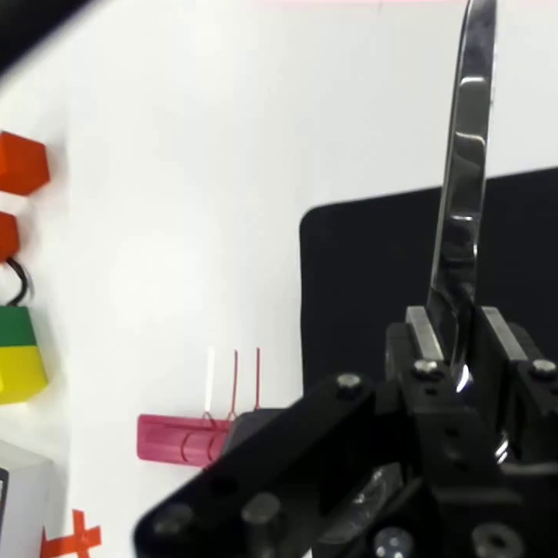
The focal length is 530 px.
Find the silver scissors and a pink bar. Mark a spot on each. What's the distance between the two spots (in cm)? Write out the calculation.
Silver scissors: at (462, 194), depth: about 16.2 cm
Pink bar: at (180, 440), depth: about 48.2 cm
Gap in the image plane: about 25.6 cm
Depth gap = 48.2 - 16.2 = 32.0 cm
Distance = sqrt(gap in the image plane^2 + depth gap^2) = sqrt(25.6^2 + 32.0^2) = 41.0 cm
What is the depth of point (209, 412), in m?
0.490
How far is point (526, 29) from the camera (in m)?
0.390
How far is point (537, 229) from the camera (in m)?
0.376
